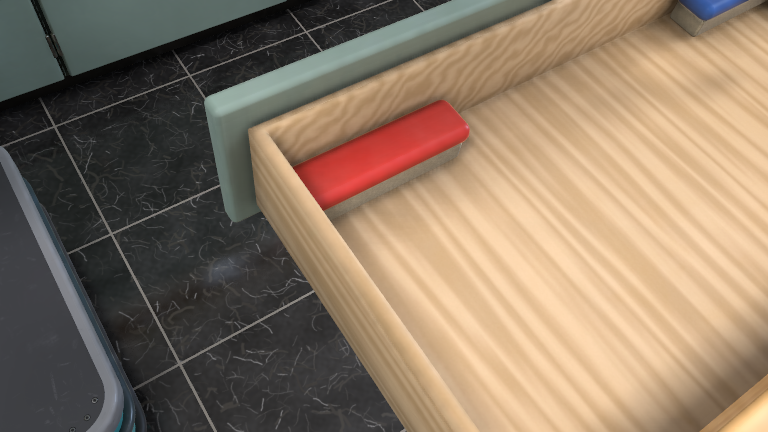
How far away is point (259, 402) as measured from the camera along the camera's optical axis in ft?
3.77

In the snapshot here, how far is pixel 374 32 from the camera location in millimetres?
447

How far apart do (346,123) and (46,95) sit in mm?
1240

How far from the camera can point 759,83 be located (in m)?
0.61

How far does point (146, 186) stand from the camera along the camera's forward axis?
1359 millimetres

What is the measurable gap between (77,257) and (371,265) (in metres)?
0.98

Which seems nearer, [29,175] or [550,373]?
[550,373]

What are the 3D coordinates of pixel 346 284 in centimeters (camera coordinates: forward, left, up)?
(38.7, 2.2, -4.0)

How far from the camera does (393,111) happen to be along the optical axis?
491 mm

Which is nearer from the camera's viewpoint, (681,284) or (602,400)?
(602,400)

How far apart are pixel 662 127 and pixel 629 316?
0.19 metres

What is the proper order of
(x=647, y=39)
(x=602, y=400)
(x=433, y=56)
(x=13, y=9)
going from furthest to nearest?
(x=13, y=9) → (x=647, y=39) → (x=433, y=56) → (x=602, y=400)

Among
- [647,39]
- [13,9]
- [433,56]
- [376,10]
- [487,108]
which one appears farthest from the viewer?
[376,10]

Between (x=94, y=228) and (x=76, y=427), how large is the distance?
54.5 centimetres

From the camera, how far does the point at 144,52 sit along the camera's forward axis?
1.52m

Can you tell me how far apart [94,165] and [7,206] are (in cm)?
38.6

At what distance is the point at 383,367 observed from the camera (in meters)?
0.40

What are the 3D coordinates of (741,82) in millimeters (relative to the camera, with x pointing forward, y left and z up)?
(608, -329, 123)

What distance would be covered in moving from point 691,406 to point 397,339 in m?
0.22

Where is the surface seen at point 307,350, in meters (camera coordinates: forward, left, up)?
(1.207, 0.140, -0.246)

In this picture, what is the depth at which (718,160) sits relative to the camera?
55.5 centimetres

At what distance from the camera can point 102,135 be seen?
141.6 centimetres

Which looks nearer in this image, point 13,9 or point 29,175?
point 13,9
